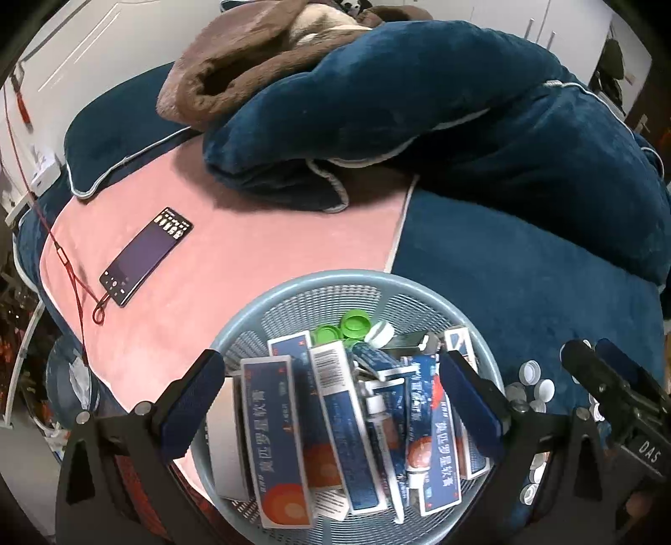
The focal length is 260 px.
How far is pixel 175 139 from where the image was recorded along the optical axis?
414 millimetres

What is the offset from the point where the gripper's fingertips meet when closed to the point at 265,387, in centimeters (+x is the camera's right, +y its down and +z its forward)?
(-4.8, 4.0, 3.2)

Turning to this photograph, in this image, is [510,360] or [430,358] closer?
[430,358]

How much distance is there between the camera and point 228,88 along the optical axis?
20.2cm

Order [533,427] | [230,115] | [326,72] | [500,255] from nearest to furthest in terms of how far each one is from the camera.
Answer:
[533,427], [326,72], [230,115], [500,255]

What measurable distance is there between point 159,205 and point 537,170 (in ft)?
2.059

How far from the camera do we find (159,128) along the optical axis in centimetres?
37.6

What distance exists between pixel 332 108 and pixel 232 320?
0.208 m

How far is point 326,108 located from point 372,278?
165mm

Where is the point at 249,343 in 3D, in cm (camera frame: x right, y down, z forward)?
(-7.2, 5.6, 20.7)

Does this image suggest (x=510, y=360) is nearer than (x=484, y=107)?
No

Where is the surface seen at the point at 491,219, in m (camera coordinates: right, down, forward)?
(0.287, -0.107, 0.401)

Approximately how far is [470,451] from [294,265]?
0.277 meters

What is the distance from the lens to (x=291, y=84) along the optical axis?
19.4 cm

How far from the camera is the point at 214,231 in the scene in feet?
1.091

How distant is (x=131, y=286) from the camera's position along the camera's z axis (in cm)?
27.1

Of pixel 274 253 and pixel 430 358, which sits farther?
pixel 274 253

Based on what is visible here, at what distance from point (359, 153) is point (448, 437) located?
283 millimetres

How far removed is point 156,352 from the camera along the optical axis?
24.6 cm

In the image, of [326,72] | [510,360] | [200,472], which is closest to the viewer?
[200,472]

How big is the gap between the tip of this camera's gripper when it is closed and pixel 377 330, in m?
0.132

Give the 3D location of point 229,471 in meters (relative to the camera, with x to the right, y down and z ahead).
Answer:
(-0.073, 0.134, 0.130)

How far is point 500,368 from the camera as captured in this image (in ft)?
0.856

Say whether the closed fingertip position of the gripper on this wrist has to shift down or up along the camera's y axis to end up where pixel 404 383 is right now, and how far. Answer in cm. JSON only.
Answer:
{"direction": "down", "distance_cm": 4.3}

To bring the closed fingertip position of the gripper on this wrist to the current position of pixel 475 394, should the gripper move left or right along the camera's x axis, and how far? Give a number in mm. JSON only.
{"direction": "right", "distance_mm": 50}

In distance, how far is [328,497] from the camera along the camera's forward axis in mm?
142

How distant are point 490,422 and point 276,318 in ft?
0.618
